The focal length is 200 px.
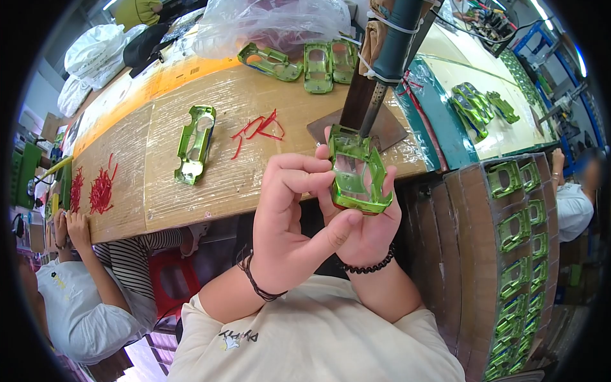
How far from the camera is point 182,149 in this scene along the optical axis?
0.948 feet

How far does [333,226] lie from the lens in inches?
5.87

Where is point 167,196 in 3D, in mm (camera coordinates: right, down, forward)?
(-245, 7, 288)

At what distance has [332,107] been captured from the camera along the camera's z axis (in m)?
0.324

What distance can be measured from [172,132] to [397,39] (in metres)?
0.394

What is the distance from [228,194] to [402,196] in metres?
0.386

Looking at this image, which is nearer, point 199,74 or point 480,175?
point 480,175

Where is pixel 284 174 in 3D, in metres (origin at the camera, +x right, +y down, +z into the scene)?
(-0.015, -0.012, 0.146)

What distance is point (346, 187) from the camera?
0.198 meters

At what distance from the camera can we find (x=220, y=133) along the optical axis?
316mm

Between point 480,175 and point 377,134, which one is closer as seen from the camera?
point 480,175

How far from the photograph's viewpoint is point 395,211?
0.629ft

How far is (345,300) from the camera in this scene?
0.294 metres

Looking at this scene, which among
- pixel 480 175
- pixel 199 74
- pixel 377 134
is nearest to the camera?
pixel 480 175

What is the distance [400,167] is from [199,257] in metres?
1.131

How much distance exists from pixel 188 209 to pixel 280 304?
0.218 metres

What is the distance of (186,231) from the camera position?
811 mm

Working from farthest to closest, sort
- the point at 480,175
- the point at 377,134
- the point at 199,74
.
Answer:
1. the point at 199,74
2. the point at 377,134
3. the point at 480,175

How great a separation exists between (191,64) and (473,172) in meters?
0.624

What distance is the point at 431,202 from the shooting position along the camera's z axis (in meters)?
0.331

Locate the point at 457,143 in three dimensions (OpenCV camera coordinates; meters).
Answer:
(0.323, -0.107, 0.320)

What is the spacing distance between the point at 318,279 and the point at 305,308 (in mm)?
125
